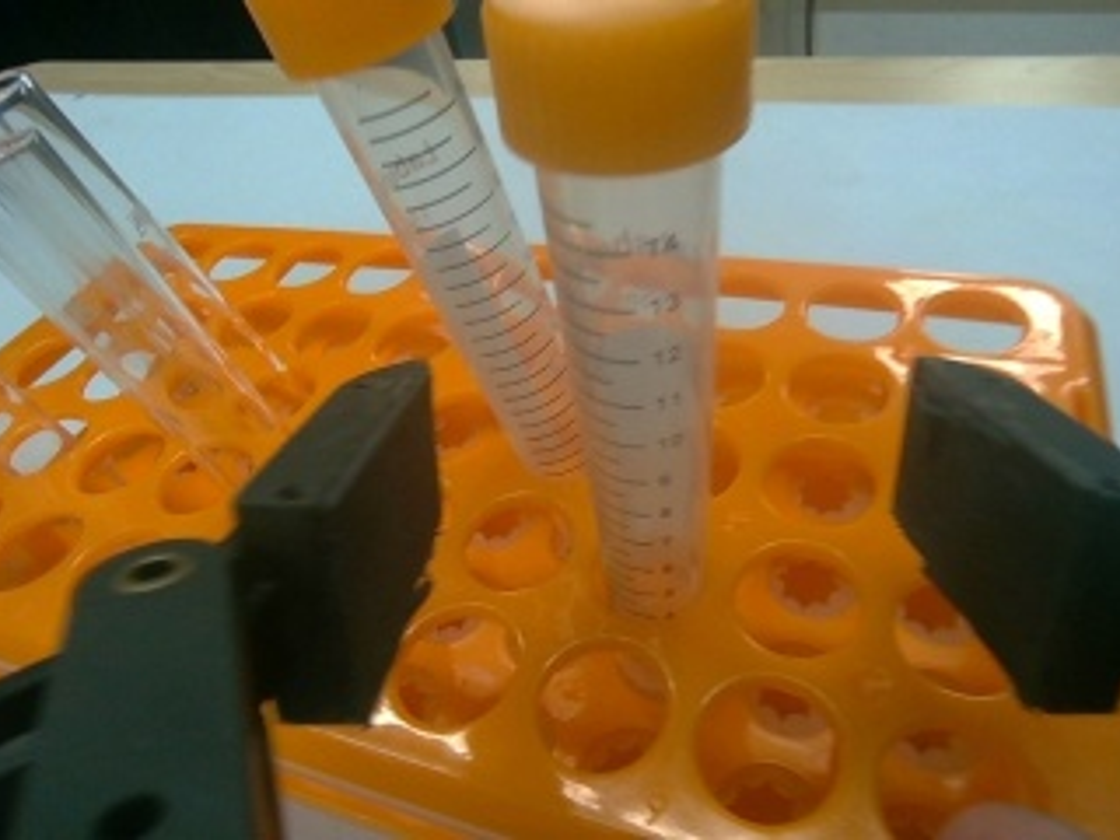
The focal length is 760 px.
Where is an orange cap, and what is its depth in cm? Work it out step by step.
Pixel: (617, 71)
Edges: (495, 87), (747, 87)
Apparent size = 747 - 495 = 252 px
Actual size ~ 2.0 cm
Depth = focal length * actual size / apparent size = 760 * 2.0 / 252 = 6.0 cm
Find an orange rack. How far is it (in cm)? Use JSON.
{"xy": [803, 712], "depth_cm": 10.2}
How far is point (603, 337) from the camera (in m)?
0.076
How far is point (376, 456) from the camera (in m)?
0.077
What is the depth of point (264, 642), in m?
0.069
